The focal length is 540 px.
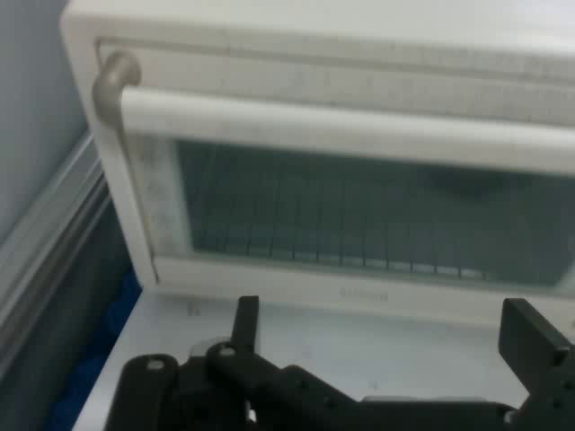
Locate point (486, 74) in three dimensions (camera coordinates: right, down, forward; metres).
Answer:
(0.112, -0.080, 0.309)

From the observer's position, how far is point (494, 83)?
313mm

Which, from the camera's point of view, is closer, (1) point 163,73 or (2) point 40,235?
(1) point 163,73

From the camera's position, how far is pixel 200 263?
465 mm

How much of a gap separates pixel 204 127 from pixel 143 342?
31.6 cm

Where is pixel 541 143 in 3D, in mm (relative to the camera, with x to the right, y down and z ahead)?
(135, -38, 293)

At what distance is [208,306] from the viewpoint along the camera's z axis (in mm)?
570

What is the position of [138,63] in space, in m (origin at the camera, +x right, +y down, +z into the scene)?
(-0.087, -0.088, 0.318)

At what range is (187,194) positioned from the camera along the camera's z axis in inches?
16.49

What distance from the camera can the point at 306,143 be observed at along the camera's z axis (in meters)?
0.30

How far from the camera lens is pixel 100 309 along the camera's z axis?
774 millimetres

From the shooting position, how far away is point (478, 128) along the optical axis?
0.952 ft

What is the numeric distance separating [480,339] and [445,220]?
0.18 m

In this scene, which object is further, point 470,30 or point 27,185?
point 27,185

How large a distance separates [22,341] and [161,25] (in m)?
0.42

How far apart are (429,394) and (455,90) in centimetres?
30.7

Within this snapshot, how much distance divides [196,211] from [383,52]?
20.4 centimetres

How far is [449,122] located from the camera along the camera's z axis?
0.29 metres

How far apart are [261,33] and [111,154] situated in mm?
135

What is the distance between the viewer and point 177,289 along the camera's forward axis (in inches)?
19.34

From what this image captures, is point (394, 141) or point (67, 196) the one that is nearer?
point (394, 141)
